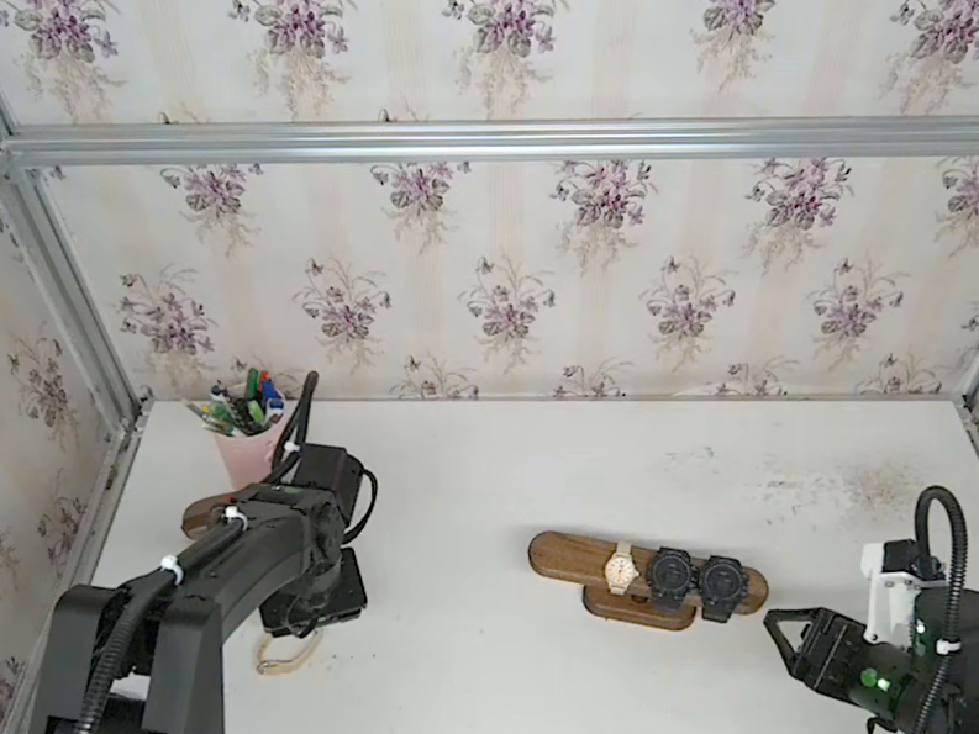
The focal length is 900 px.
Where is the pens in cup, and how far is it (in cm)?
(249, 412), 103.4 cm
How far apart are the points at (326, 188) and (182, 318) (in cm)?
27.5
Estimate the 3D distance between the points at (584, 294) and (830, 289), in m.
0.312
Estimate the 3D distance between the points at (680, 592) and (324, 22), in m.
0.676
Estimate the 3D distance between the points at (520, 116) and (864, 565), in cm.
58.7
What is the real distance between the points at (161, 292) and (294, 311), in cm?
16.2
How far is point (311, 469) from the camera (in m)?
0.804
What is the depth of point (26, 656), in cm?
101.9
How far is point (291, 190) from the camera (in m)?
1.031
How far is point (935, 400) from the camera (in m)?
1.248
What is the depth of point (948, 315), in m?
1.170
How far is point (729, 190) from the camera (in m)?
1.040
